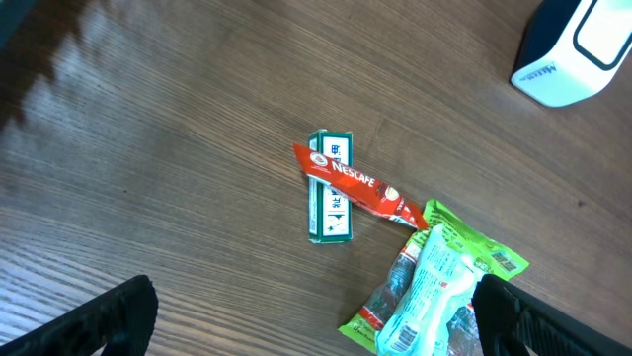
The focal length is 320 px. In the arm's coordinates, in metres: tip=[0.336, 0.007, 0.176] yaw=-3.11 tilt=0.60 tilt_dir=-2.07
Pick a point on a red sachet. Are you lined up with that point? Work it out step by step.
Red sachet: pixel (365, 191)
Spot straight below the gripper: (243, 229)
Gap right in the picture ≈ 0.101 m
Gap up in the picture ≈ 0.034 m
Picture right, in the arm's axes = (cos(yaw), sin(yaw)) = (cos(-3.11), sin(-3.11)) = (-1.000, -0.032)
Picture up, in the arm's axes = (-sin(yaw), cos(yaw)) = (0.032, -1.000)
Move = gap right * picture right + gap up * picture up = 0.101 * (-1.000, -0.032) + 0.034 * (0.032, -1.000) = (-0.100, -0.037) m
Goal = tip + move = (0.336, 0.007) + (-0.100, -0.037) = (0.236, -0.030) m
Distance to move = sqrt((-0.100)^2 + (-0.037)^2) = 0.107 m
Lined up (within 0.02 m)? 0.107 >= 0.02, so no
